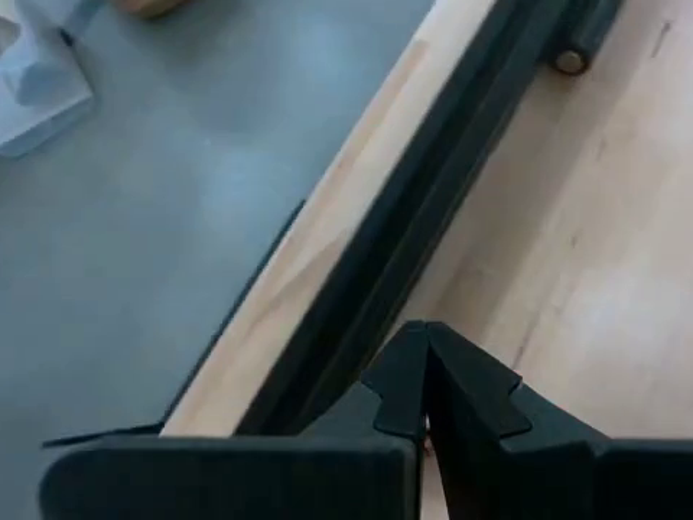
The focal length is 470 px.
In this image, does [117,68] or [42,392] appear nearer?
[42,392]

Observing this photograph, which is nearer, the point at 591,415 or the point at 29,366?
the point at 591,415

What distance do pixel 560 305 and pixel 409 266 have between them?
0.150 feet

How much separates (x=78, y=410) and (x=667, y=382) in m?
1.221

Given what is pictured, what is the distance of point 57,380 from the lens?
43.92 inches

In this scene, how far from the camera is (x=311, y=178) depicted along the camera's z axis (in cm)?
112.0

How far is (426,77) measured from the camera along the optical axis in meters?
0.155

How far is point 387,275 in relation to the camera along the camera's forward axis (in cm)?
13.1

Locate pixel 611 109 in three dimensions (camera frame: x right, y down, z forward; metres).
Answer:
(0.085, -0.048, 0.142)

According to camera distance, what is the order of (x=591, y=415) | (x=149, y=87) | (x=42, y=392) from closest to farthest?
(x=591, y=415) < (x=42, y=392) < (x=149, y=87)

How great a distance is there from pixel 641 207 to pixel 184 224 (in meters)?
1.132

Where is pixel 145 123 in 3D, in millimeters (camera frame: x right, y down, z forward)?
(-517, -352, 1255)

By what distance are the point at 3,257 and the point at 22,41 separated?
51.7 centimetres

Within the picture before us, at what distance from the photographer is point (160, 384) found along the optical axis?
106.6 cm

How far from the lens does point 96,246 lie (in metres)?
1.189

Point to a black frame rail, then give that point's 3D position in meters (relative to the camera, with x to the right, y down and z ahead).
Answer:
[399, 247], at (0.015, -0.003, 0.131)

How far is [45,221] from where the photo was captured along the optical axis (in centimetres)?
123.4

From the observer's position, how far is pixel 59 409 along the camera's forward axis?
3.597ft
